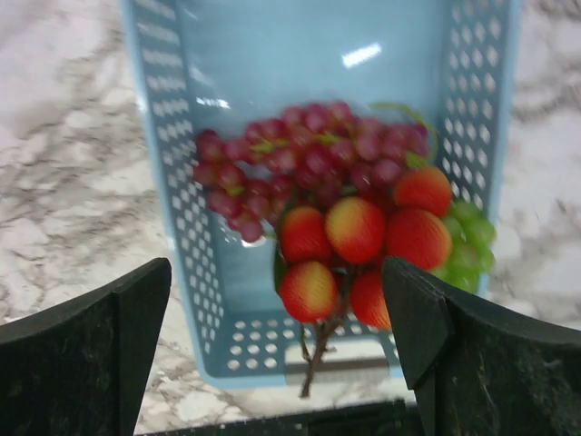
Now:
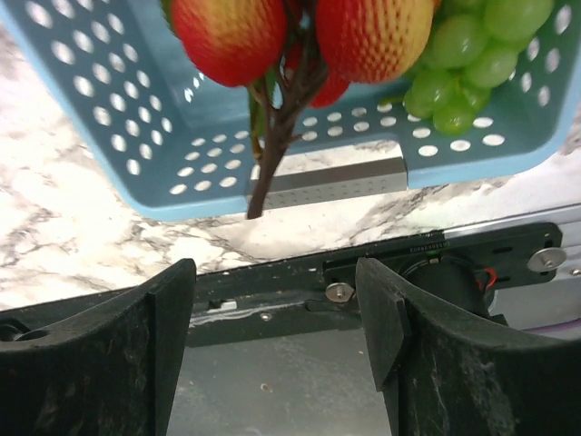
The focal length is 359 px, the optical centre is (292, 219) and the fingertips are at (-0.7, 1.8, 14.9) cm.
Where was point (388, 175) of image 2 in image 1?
[377, 369]
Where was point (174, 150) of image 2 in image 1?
[223, 330]
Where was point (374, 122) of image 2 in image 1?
[364, 328]
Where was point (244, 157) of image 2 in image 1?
[278, 343]
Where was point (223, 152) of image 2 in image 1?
[262, 336]
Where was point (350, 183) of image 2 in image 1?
[355, 371]
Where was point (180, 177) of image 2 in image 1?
[232, 354]
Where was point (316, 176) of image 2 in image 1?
[331, 365]
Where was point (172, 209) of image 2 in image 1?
[229, 380]
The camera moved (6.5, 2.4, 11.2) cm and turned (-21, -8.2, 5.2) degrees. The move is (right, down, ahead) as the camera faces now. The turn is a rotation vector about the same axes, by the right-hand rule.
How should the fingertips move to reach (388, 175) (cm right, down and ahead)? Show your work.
Match in image 1: (377, 369)
Lens distortion: small
Without the rotation = (377, 369) rotated by (21, 8.2, -5.2) degrees = (432, 223)
Disparity in y = 223 - 175 = 48 px
Pixels from centre = 223 - 219 = 4 px
Depth = (focal length * move down - pixels from centre * move ahead) / disparity = (359 * 2.4 - 4 * 11.2) / 48 = (861.6 - 44.8) / 48 = 816.8 / 48 = 17.0 cm
Right of the camera = (x - centre x) * depth / focal length = (388 - 292) * 17.0 / 359 = 4.5 cm
Down from the camera = (y - centre y) * depth / focal length = (175 - 219) * 17.0 / 359 = -2.1 cm
Offset = (right, down, depth) - fingertips = (4.5, -2.1, 17.0) - (-0.7, 1.8, 14.9) = (5.2, -3.9, 2.1) cm
Would closing now pinch that exact spot? no
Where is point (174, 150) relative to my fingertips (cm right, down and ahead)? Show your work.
Match in image 1: (223, 330)
Lens distortion: small
Without the rotation = (223, 330) rotated by (21, 8.2, -5.2) degrees = (281, 197)
Disparity in x = 281 - 174 = 107 px
Pixels from centre = 281 - 292 = -11 px
Depth = (focal length * move right - pixels from centre * move ahead) / disparity = (359 * 6.5 - (-11) * 11.2) / 107 = (2333.5 - (-123.2)) / 107 = 2456.7 / 107 = 23.0 cm
Right of the camera = (x - centre x) * depth / focal length = (174 - 292) * 23.0 / 359 = -7.6 cm
Down from the camera = (y - centre y) * depth / focal length = (150 - 219) * 23.0 / 359 = -4.4 cm
Offset = (right, down, depth) - fingertips = (-7.6, -4.4, 23.0) - (-0.7, 1.8, 14.9) = (-6.9, -6.2, 8.1) cm
Would closing now pinch that exact spot? no
